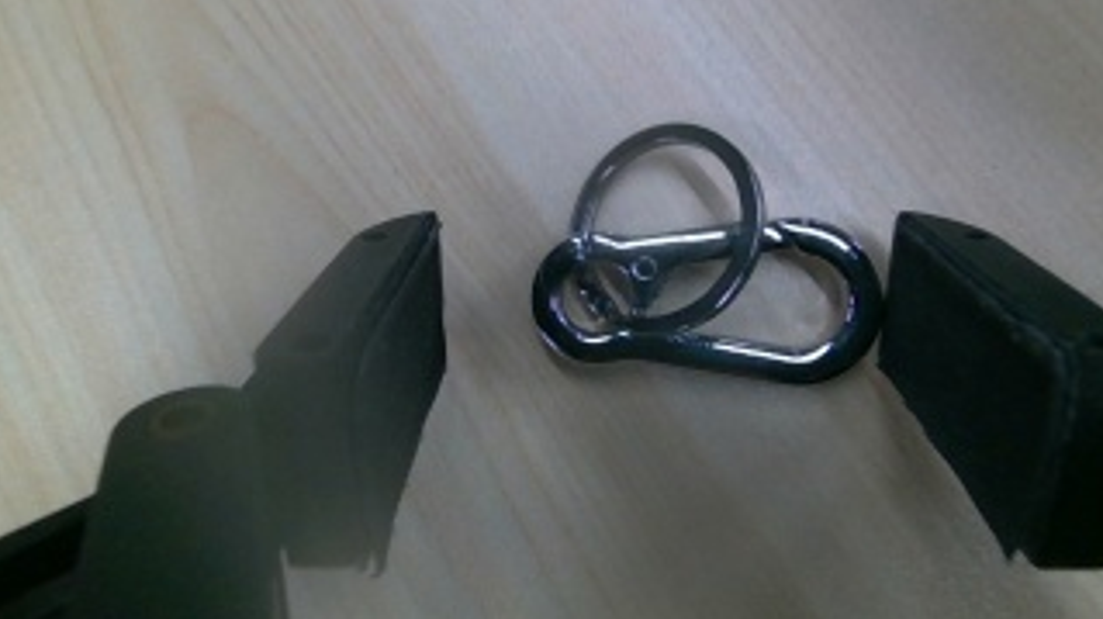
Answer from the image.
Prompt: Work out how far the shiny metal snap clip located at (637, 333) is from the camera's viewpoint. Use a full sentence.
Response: In this image, the depth of the shiny metal snap clip located at (637, 333) is roughly 10.7 centimeters.

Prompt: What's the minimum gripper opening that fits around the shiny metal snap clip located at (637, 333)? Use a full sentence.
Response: The real-world width of the shiny metal snap clip located at (637, 333) is close to 4.4 centimeters.

